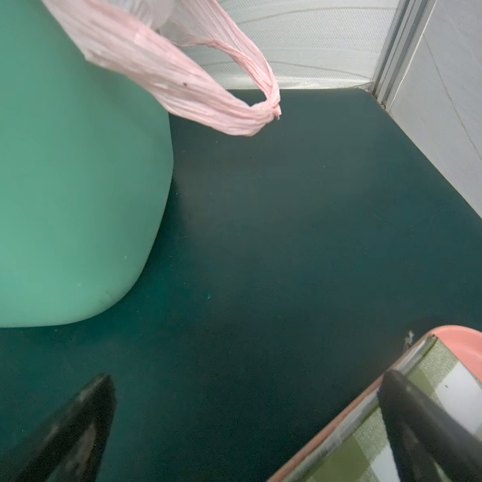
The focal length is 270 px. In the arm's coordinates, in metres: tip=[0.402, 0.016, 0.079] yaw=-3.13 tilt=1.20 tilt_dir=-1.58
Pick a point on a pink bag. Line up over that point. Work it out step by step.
Pink bag: at (118, 42)
Spot straight below the gripper: (238, 427)
Gap right in the image ≈ -0.044 m
Gap up in the image ≈ 0.071 m
Image right, in the arm's axes = (cos(yaw), sin(yaw)) = (cos(-3.13), sin(-3.13)) = (-1.000, -0.012)
Image up, in the arm's axes = (-sin(yaw), cos(yaw)) = (0.012, -1.000)
Move = gap right · image right + gap up · image up = -0.044 · (-1.000, -0.012) + 0.071 · (0.012, -1.000) = (0.045, -0.070) m
New position = tip + move = (0.402, 0.016) + (0.045, -0.070) = (0.447, -0.054) m
Length of the move = √(0.045² + (-0.070)²) = 0.083 m
Lined up to begin with (within 0.02 m)? 0.083 ≥ 0.02, so no
